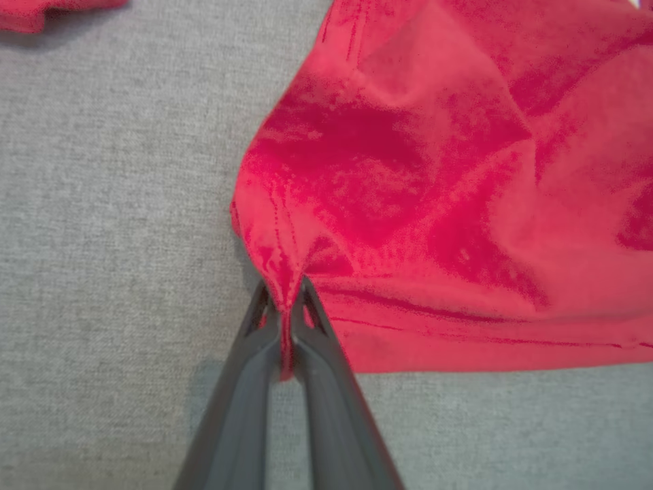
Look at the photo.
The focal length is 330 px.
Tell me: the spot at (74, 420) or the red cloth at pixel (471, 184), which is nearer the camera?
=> the spot at (74, 420)
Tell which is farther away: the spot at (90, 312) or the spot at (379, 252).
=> the spot at (379, 252)
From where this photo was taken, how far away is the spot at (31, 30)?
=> 4.4 inches
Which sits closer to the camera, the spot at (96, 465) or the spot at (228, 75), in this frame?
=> the spot at (96, 465)
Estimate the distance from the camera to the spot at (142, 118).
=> 4.8 inches
